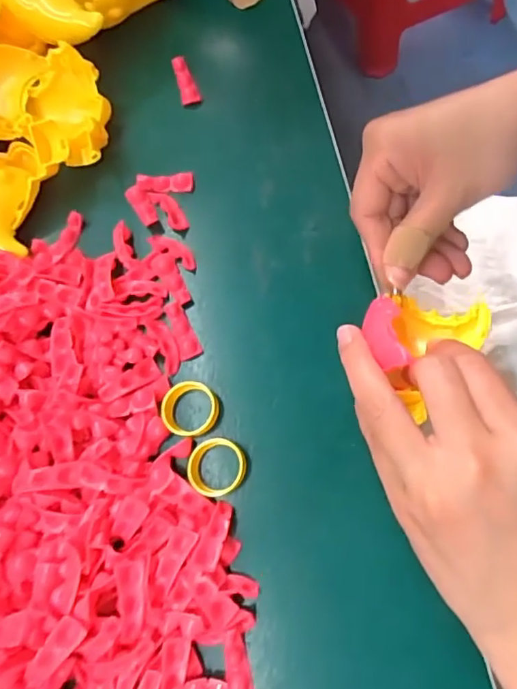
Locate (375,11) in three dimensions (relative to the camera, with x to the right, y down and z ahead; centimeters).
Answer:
(24.4, -69.1, 102.4)

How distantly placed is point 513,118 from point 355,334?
4.88 inches

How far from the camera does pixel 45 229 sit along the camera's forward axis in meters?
0.317

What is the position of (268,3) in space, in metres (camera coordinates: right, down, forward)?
(0.008, -0.221, 0.328)

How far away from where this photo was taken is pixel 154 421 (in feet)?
0.907

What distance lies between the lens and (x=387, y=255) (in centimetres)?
25.3

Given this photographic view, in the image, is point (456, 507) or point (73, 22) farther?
point (73, 22)

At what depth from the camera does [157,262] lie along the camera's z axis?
0.296m

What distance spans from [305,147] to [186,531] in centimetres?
21.2

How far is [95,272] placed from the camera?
0.297m

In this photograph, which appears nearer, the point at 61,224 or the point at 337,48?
the point at 61,224

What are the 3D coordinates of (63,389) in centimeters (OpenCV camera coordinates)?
(-8.5, 1.8, 26.6)

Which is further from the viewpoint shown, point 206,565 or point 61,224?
point 61,224

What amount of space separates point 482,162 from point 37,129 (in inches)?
8.98

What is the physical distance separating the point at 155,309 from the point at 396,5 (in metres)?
1.048

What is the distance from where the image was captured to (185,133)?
1.048 ft

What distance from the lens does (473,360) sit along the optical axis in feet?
0.707

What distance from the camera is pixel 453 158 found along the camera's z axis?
233 millimetres

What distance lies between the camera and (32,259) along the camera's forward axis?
0.297 m

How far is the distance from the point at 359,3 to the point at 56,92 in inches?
37.21

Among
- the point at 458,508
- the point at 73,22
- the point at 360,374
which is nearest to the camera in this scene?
the point at 458,508

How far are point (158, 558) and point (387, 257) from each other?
17.0cm

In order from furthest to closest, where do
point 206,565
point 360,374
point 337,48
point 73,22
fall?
point 337,48 > point 73,22 > point 206,565 > point 360,374
